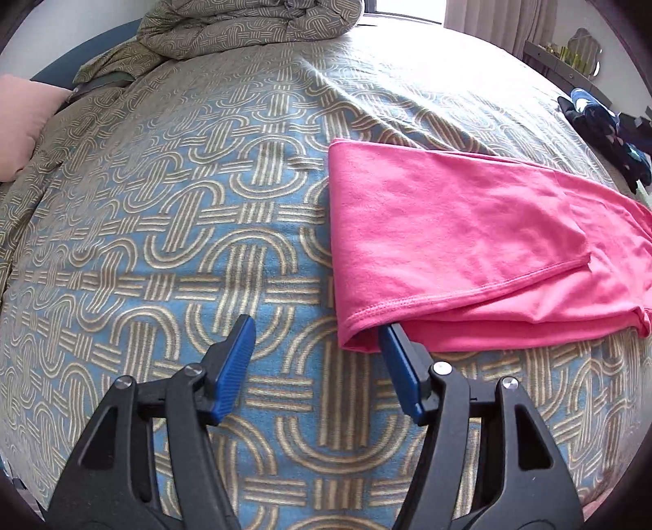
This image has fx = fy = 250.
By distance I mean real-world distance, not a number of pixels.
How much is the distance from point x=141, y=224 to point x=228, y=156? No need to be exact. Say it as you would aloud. One hundred four millimetres.
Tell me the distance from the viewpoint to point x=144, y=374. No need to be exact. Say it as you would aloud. One hundred sixteen millimetres.
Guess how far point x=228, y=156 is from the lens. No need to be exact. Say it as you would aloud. Two hundred fifteen millimetres.
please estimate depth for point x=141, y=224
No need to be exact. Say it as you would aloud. One hundred eighty-two millimetres.
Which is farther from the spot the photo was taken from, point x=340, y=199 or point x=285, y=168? Point x=285, y=168.
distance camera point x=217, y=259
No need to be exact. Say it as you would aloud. One hundred sixty millimetres.
